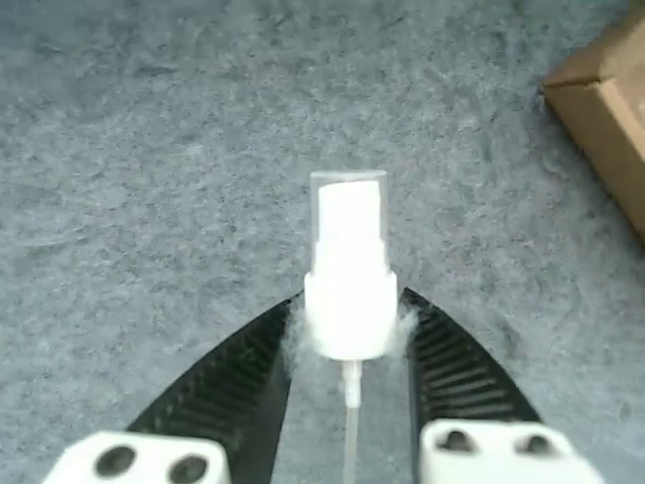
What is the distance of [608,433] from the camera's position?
23.4 cm

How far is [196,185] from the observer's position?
189 millimetres

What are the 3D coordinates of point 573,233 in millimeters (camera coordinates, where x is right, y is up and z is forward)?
(113, 3, 204)

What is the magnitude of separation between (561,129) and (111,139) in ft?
0.604

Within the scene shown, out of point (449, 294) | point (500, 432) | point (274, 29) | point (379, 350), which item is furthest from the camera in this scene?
point (449, 294)

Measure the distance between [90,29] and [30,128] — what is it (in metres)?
0.045

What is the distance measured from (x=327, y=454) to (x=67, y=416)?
124 mm

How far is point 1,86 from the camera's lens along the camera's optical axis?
0.174 meters

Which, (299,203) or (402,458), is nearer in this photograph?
(299,203)

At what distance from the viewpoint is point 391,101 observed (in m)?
0.184

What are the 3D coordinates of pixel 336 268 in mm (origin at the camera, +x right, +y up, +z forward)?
(4, -7, 115)

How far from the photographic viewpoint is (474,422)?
0.081 meters

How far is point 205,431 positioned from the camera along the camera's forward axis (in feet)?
0.274

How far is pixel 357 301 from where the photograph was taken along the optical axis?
0.114m

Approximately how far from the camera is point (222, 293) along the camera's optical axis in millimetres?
202

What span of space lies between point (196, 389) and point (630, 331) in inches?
8.47

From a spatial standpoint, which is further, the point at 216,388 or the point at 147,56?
the point at 147,56

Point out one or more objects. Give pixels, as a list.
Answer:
- dip tube [349,425]
